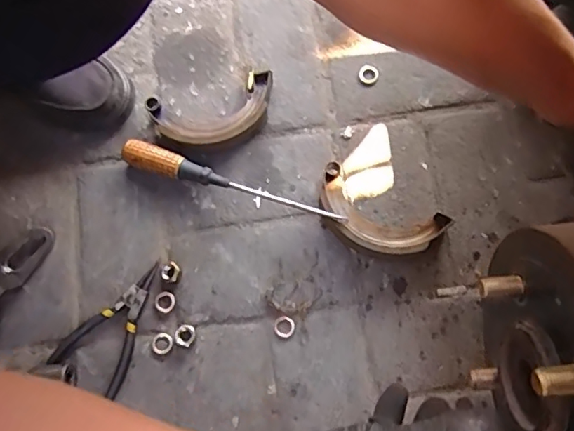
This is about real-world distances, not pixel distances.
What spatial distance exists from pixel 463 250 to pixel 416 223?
0.188 feet

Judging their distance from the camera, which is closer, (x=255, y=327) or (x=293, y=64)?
(x=255, y=327)

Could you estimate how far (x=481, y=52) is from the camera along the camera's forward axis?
313mm

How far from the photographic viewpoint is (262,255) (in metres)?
0.564

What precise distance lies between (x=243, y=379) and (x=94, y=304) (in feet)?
0.582

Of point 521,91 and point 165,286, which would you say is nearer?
point 521,91

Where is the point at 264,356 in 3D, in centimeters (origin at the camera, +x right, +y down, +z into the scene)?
(-2.3, 14.6, 54.3)

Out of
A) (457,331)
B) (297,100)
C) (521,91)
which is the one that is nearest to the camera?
(521,91)

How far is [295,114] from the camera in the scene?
60.4cm

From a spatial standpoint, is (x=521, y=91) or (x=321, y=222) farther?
(x=321, y=222)

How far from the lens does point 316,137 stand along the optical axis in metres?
0.597

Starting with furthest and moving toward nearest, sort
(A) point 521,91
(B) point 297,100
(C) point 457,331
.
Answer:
(B) point 297,100, (C) point 457,331, (A) point 521,91

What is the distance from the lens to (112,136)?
594mm

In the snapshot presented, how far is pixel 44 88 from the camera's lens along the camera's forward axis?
1.807 feet

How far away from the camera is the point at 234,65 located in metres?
0.616

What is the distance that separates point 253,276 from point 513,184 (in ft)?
0.991

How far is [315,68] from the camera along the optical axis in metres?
0.612

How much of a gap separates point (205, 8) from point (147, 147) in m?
0.193

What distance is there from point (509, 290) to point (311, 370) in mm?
284

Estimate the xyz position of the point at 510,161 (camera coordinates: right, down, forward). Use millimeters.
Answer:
(248, -60, 584)

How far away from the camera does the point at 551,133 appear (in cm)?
58.2

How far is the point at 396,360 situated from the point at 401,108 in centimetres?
27.8

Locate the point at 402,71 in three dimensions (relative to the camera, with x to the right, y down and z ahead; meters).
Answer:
(0.133, -0.166, 0.605)
